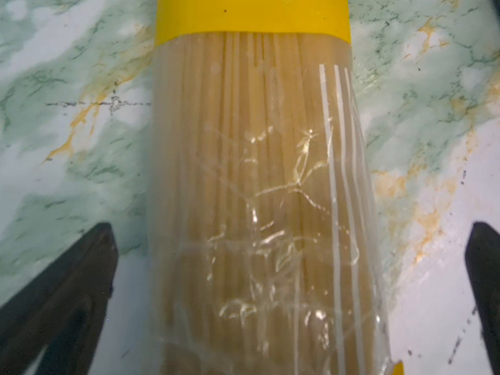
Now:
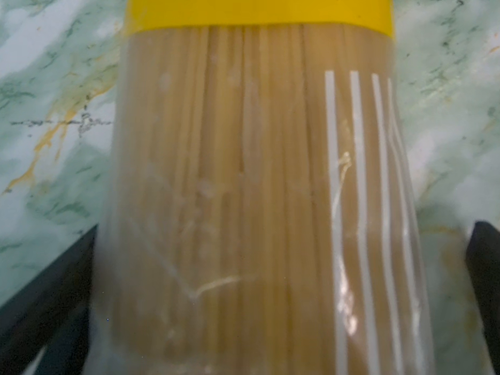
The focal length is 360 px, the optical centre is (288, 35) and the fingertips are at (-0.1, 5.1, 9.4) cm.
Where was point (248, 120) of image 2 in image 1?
[271, 94]
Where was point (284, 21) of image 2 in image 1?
[291, 31]
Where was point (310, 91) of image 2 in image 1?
[309, 76]
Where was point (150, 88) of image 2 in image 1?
[204, 73]
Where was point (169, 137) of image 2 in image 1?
[220, 105]
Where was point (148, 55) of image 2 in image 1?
[199, 50]
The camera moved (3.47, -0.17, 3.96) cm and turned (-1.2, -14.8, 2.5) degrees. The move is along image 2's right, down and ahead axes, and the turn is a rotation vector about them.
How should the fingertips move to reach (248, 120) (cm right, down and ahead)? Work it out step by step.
In image 1: (271, 94)
Lens distortion: small
Corrected for the turn = (271, 94) rotated by (1.2, 14.8, -2.5) degrees = (368, 86)
Shift in x = 368 − 248 = 120 px
Pixels from centre = 368 − 288 = 80 px
Depth = (focal length × move right − pixels from centre × move ahead) ÷ shift = (360 × 3.47 − 80 × 3.96) ÷ 120 = (1249.2 − 316.8) ÷ 120 = 932.4 ÷ 120 = 7.8 cm
Right of the camera = (x − centre x) × depth ÷ focal length = (248 − 288) × 7.8 ÷ 360 = -0.9 cm
Down from the camera = (y − centre y) × depth ÷ focal length = (120 − 35) × 7.8 ÷ 360 = 1.8 cm
Offset = (right, down, depth) − fingertips = (-0.9, 1.8, 7.8) − (-0.1, 5.1, 9.4) = (-0.8, -3.3, -1.6) cm
If I closed now, would that point be between the fingertips? no
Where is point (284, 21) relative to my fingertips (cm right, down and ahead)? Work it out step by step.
In image 1: (291, 31)
Lens distortion: small
Corrected for the turn = (291, 31) rotated by (1.2, 14.8, -2.5) degrees = (386, 21)
Shift in x = 386 − 284 = 102 px
Pixels from centre = 386 − 288 = 98 px
Depth = (focal length × move right − pixels from centre × move ahead) ÷ shift = (360 × 3.47 − 98 × 3.96) ÷ 102 = (1249.2 − 388.08) ÷ 102 = 861.12 ÷ 102 = 8.4 cm
Right of the camera = (x − centre x) × depth ÷ focal length = (284 − 288) × 8.4 ÷ 360 = -0.1 cm
Down from the camera = (y − centre y) × depth ÷ focal length = (21 − 35) × 8.4 ÷ 360 = -0.3 cm
Offset = (right, down, depth) − fingertips = (-0.1, -0.3, 8.4) − (-0.1, 5.1, 9.4) = (0.0, -5.4, -1.0) cm
If I closed now, would that point be between the fingertips? no
